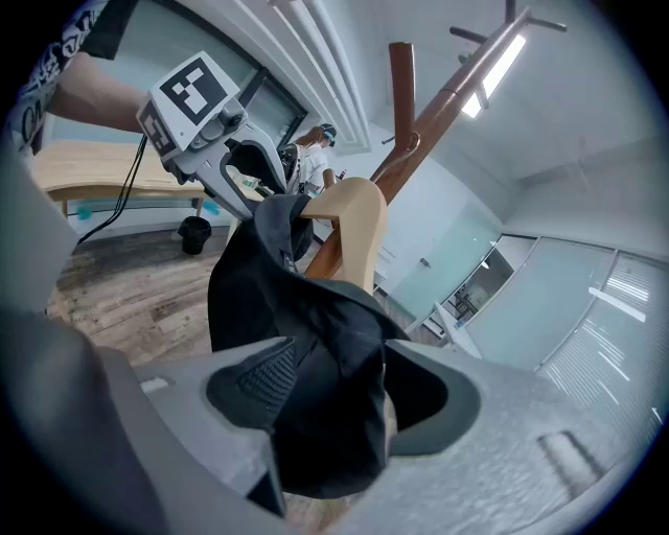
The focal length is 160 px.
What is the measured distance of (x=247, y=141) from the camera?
0.485ft

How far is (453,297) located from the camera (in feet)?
8.43

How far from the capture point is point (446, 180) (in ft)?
7.01

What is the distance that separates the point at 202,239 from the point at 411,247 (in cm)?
282.1

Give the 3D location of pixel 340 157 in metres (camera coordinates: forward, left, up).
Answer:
(2.568, -0.080, 1.981)

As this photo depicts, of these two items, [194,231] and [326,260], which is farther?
[194,231]

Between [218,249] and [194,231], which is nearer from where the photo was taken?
[194,231]

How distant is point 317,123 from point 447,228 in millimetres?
2584

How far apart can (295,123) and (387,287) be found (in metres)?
3.04

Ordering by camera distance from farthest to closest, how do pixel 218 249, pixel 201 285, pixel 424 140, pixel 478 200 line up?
pixel 478 200, pixel 218 249, pixel 201 285, pixel 424 140

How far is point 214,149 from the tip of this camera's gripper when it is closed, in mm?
214

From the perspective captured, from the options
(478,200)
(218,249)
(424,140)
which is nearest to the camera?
(424,140)

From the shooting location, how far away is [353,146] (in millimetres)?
2457

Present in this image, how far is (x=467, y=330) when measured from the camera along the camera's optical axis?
1.58m

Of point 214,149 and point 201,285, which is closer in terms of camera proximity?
point 214,149

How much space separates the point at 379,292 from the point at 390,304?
1.001 feet

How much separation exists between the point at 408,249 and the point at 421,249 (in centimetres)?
23.4

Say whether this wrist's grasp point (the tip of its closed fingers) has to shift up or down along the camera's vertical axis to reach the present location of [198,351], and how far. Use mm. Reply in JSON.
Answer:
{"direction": "down", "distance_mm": 464}

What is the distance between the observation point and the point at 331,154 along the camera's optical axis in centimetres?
254.4

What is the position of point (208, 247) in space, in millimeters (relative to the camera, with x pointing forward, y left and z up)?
(1355, 1301, 185)

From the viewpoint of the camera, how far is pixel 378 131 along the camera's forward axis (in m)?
2.27

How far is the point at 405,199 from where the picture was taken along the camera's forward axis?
240.9 cm

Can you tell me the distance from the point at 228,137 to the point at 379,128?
3266 mm

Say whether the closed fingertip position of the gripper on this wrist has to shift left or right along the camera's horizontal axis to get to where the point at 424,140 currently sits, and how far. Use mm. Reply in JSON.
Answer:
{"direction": "right", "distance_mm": 95}

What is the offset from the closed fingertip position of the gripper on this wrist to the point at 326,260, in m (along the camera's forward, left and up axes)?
(0.076, 0.004, 0.058)

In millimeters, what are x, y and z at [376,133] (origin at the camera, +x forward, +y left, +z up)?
(2286, -729, 2354)

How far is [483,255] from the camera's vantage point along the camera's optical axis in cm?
214.7
